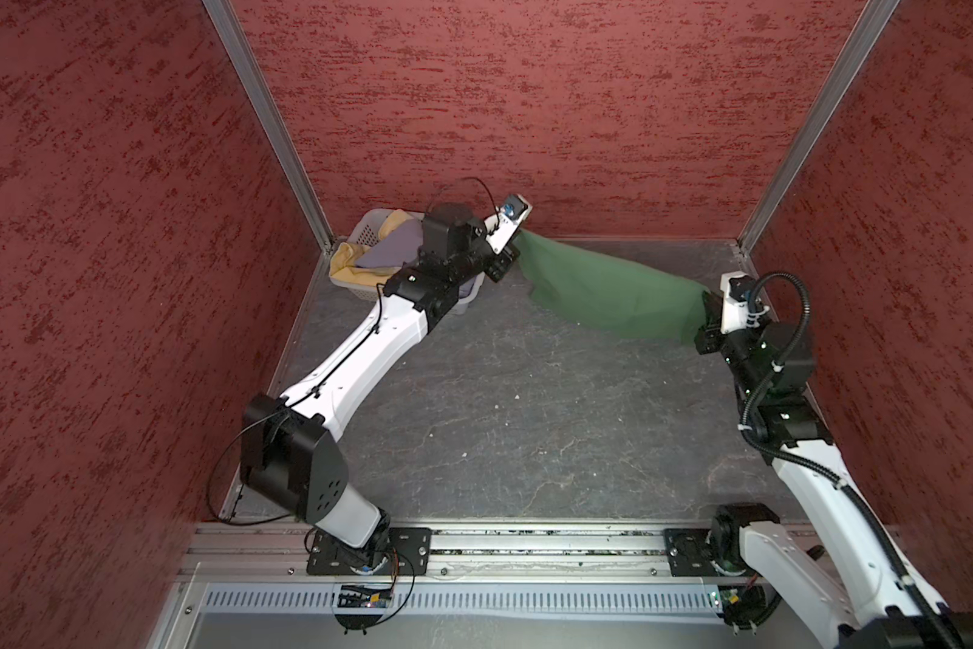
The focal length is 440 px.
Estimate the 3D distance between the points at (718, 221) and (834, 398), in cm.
52.3
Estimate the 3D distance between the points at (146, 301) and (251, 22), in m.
0.556
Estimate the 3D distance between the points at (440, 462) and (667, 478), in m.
0.436
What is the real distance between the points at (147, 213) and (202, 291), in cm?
16.4
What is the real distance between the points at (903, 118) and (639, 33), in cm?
49.3
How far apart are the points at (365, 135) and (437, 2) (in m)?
0.353
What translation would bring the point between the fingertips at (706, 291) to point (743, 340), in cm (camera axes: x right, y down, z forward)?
1.0, 7.0, -10.7
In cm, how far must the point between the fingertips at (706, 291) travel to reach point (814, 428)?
27.4
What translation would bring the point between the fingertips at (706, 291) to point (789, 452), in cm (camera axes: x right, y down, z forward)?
0.1, 18.8, -23.4
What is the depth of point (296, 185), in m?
1.112
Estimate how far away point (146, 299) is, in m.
0.667
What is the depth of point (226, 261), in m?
0.852
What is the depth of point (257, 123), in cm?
96.7
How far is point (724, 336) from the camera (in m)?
0.677
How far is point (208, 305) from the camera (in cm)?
79.6
